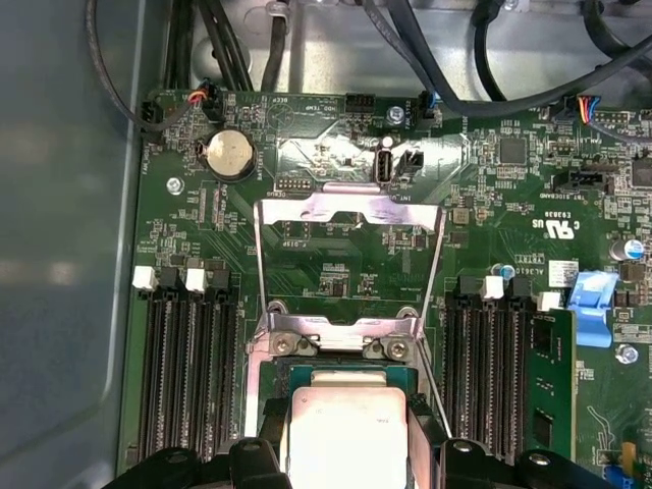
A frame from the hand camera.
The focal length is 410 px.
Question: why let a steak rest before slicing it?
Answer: Resting helps the meat hold on to its juices when you cut it.

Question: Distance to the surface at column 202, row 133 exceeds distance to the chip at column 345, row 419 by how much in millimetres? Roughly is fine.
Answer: 34

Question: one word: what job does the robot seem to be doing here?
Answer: Assembly

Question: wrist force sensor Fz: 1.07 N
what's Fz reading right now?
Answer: 1.07 N

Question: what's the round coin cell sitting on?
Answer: the green motherboard

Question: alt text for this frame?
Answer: Open computer chassis showing a green circuit board

